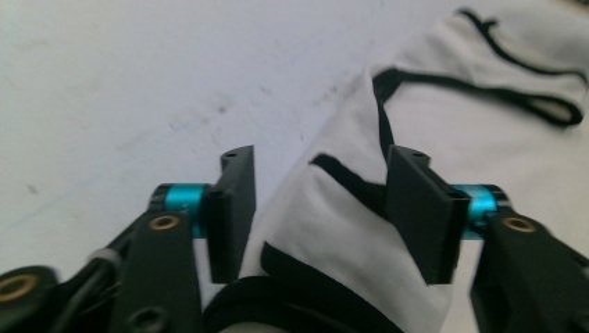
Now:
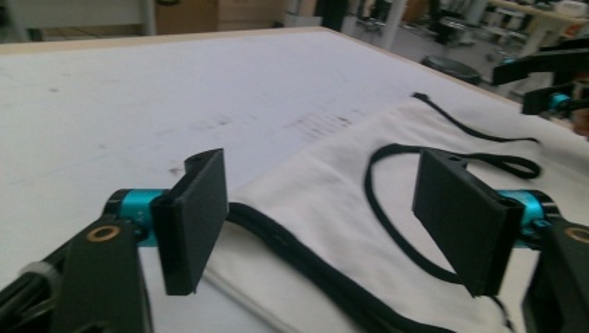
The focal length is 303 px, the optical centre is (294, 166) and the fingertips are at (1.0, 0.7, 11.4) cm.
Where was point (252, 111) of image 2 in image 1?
[261, 78]
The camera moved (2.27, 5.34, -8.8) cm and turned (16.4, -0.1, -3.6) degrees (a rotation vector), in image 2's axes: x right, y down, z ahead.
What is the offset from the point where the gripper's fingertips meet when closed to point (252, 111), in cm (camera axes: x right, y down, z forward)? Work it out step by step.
Same point in image 1: (261, 78)
Lens distortion: small
Without the rotation = (261, 78) rotated by (-16.4, 0.1, 3.6) degrees = (266, 165)
Disparity in y = 165 − 111 = 54 px
Pixels from centre = 165 − 166 = -1 px
Depth = (focal length × move down − pixels from centre × move ahead) ÷ disparity = (303 × 5.34 − (-1) × (-8.8)) ÷ 54 = (1618.02 − 8.8) ÷ 54 = 1609.22 ÷ 54 = 29.8 cm
Right of the camera = (x − centre x) × depth ÷ focal length = (252 − 294) × 29.8 ÷ 303 = -4.1 cm
Down from the camera = (y − centre y) × depth ÷ focal length = (111 − 166) × 29.8 ÷ 303 = -5.4 cm
From the fingertips = (right, down, depth) − fingertips = (-4.1, -5.4, 29.8) − (1.0, 0.7, 11.4) = (-5.1, -6.1, 18.4) cm
Between the fingers? no
